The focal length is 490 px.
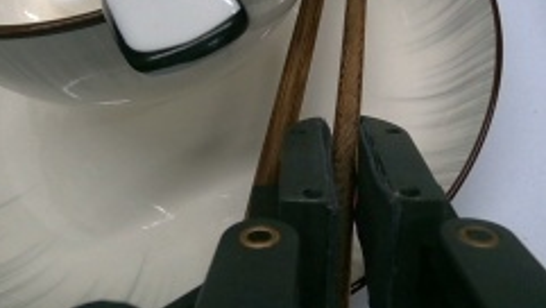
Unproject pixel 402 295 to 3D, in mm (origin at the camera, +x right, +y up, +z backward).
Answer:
(20, -22, -77)

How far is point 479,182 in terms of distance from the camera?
142 millimetres

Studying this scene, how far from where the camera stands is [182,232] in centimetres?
14.0

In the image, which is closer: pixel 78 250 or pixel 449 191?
pixel 449 191

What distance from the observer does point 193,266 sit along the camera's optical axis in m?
0.133

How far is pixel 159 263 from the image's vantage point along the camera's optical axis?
13.6cm

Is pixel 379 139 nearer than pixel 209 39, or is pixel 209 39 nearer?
pixel 209 39

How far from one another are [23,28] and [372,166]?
0.068 metres

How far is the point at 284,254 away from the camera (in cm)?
6.7

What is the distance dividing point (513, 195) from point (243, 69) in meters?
0.091

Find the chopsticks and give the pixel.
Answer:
(356, 7)

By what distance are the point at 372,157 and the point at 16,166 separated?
0.118 m

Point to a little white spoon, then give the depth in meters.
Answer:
[166, 5], 0.069 meters

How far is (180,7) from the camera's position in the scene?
0.068 metres

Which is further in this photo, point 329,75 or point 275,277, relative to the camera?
point 329,75

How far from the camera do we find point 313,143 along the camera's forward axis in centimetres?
9.3

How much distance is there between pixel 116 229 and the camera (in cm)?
14.3

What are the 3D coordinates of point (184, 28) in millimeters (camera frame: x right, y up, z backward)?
(-12, 17, -65)

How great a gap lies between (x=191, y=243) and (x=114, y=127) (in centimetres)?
4.8
